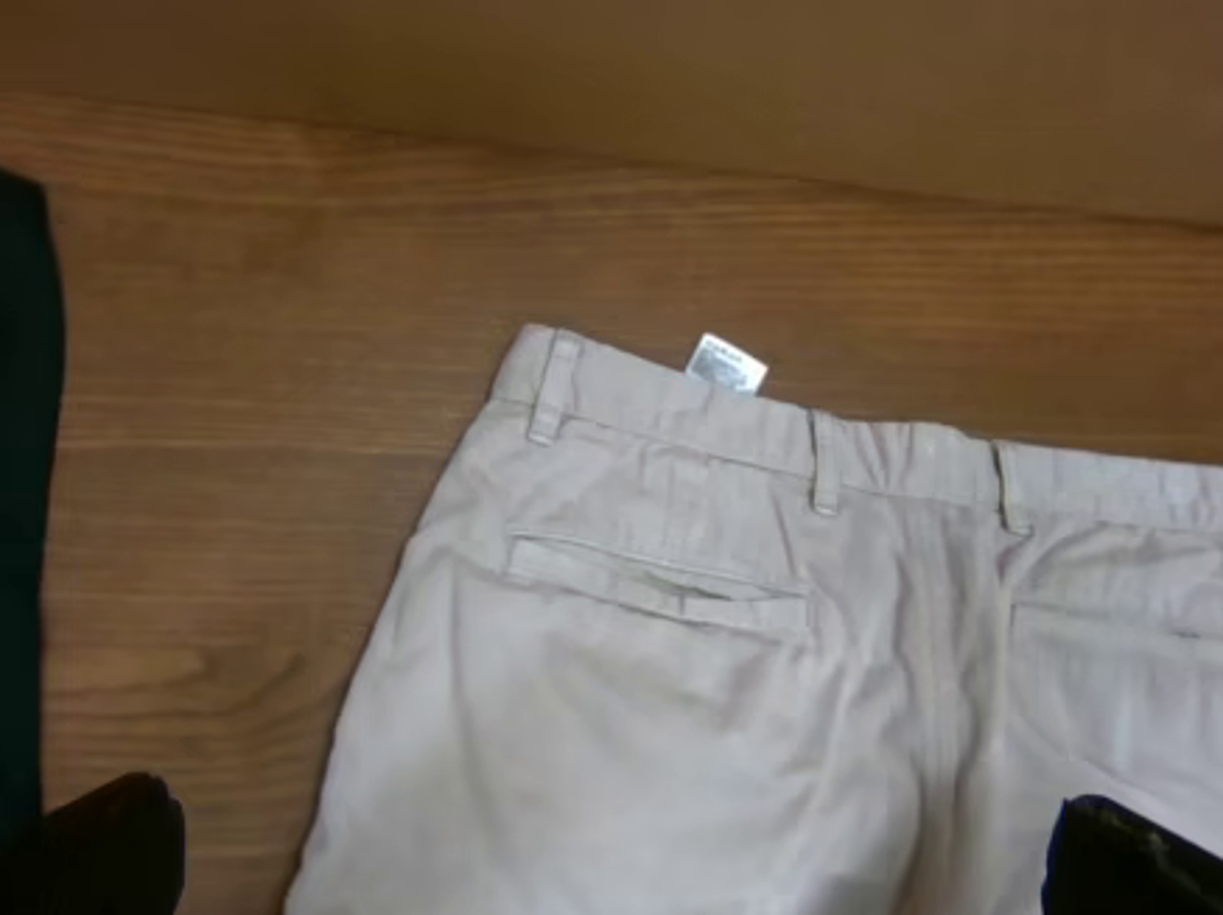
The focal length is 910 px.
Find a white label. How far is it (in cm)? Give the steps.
Position in the image: (720, 362)
Endpoints: (695, 351), (760, 383)
Size in pixels = sqrt((760 - 695)^2 + (383 - 351)^2) = 72 px
Physical size ≈ 3.7 cm
Distance from the camera = focal length * physical size / size in pixels = 910 * 3.7 / 72 = 46.8 cm
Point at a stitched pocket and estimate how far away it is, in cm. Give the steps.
Position in the image: (684, 591)
Endpoints: (510, 554), (807, 620)
Size in pixels = sqrt((807 - 510)^2 + (620 - 554)^2) = 304 px
Physical size ≈ 14.4 cm
Distance from the camera = focal length * physical size / size in pixels = 910 * 14.4 / 304 = 43.1 cm
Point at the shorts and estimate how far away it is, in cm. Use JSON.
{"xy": [782, 639], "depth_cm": 43.0}
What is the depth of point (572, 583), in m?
0.417
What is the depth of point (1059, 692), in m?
0.451
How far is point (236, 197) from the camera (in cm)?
42.9
